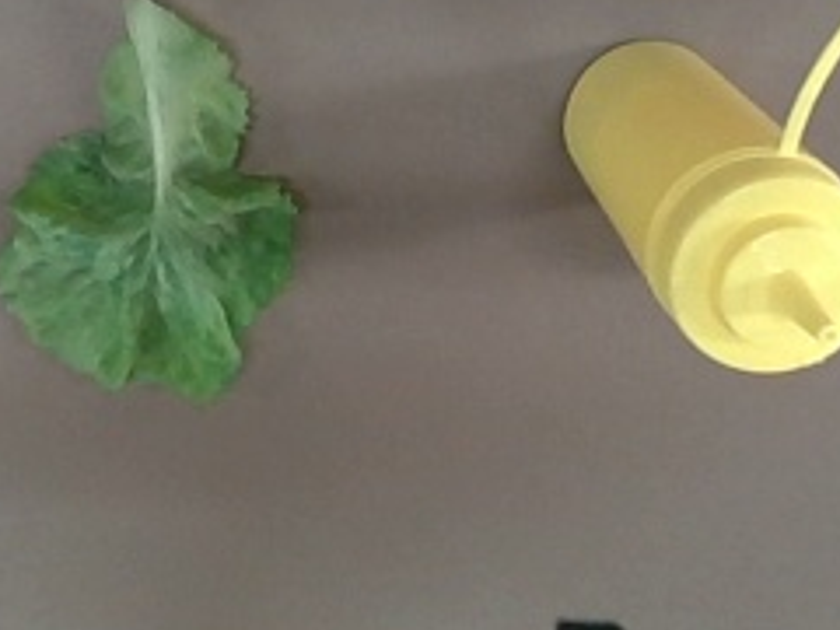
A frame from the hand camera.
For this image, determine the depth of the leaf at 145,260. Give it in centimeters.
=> 55.0 cm.
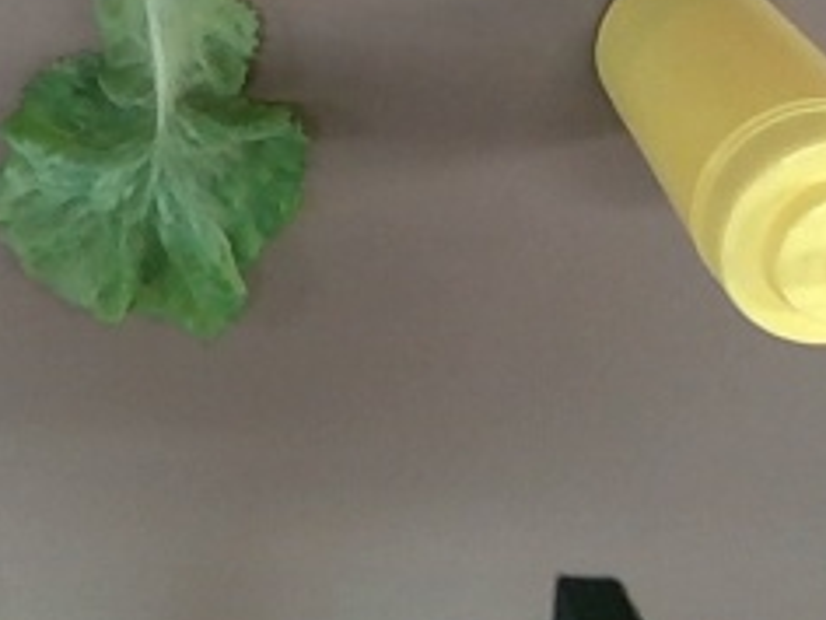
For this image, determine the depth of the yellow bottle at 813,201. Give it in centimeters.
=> 34.4 cm.
